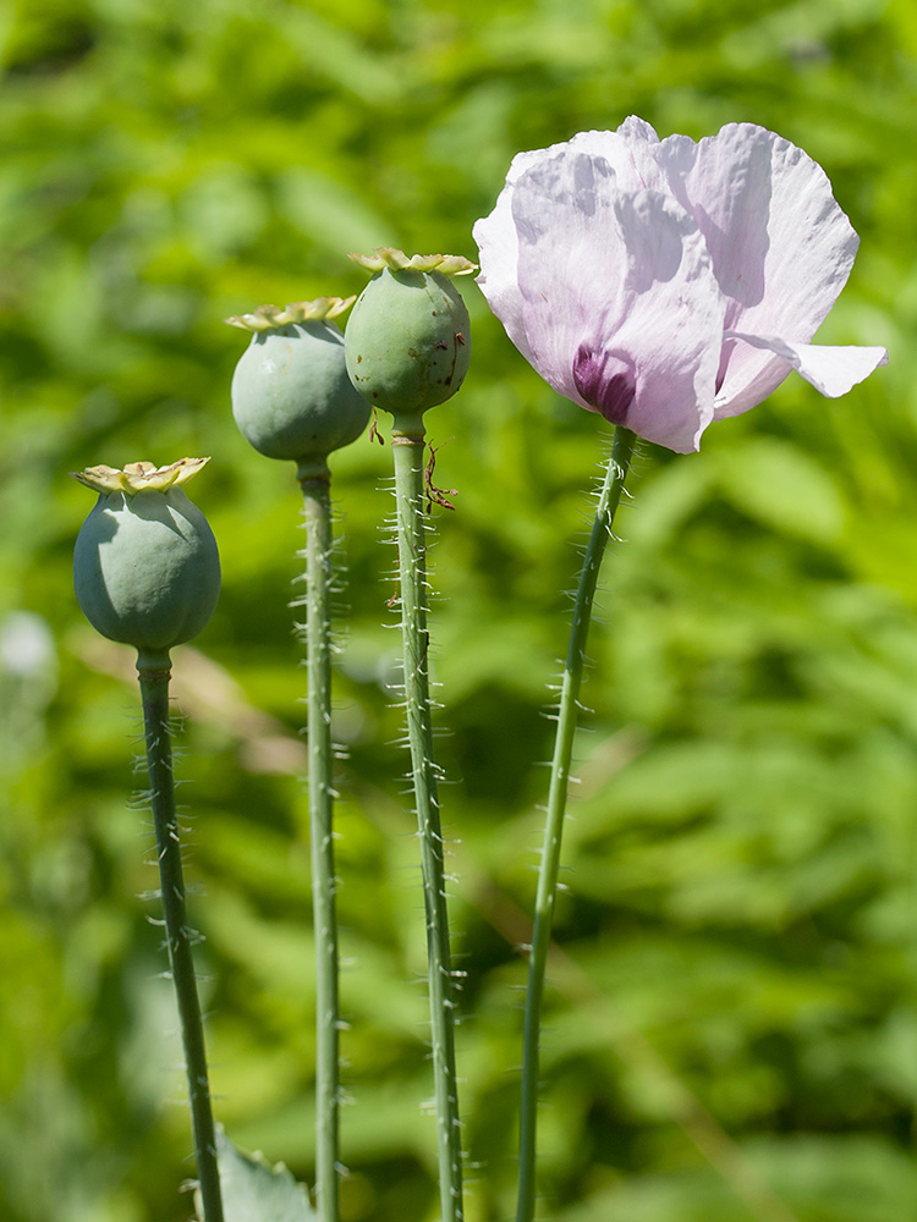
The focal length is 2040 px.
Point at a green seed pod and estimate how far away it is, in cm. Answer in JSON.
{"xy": [147, 559], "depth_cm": 41.0}
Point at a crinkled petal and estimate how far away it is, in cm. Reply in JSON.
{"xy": [616, 298], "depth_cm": 42.8}
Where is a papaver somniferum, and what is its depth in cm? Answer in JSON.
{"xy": [669, 275], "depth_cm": 41.4}
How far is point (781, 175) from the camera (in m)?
0.44
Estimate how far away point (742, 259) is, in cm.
44.3
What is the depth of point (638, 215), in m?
0.41
